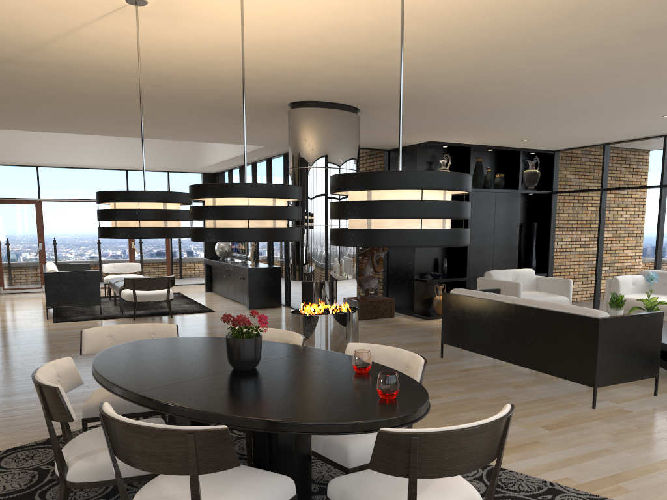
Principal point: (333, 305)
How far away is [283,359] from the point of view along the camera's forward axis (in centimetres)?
313

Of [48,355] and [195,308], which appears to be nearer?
[48,355]

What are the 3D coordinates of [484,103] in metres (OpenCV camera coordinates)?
(1.57, -2.10, 5.98)

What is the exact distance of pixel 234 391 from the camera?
2.52 m

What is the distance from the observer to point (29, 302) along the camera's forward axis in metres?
11.1

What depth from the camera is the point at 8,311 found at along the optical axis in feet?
32.6

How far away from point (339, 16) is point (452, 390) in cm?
324

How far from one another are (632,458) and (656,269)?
5557 mm

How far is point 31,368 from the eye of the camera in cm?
603

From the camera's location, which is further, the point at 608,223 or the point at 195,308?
the point at 195,308

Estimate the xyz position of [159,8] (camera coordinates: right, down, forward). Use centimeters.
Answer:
(-101, -172, 333)

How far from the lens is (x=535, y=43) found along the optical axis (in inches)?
157

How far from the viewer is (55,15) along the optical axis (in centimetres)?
346

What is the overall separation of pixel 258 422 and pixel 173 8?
8.35 feet

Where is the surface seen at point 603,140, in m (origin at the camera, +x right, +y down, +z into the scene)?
(4.03, -2.46, 8.59)

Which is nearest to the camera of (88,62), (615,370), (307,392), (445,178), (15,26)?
(445,178)

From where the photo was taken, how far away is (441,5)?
329 cm

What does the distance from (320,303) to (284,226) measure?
11.2 ft

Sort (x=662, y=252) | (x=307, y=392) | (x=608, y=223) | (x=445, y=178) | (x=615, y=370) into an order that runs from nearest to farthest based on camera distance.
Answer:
(x=445, y=178) → (x=307, y=392) → (x=615, y=370) → (x=662, y=252) → (x=608, y=223)

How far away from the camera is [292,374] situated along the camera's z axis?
282 centimetres

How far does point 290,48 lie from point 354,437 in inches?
110

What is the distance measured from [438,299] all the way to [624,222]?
3.03 meters

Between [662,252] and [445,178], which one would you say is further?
[662,252]
